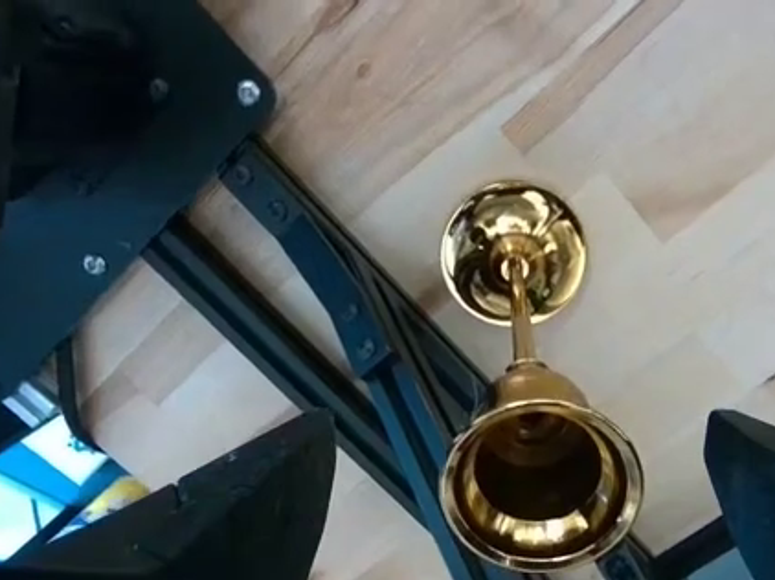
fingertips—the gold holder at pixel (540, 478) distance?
About 0.3 inches.
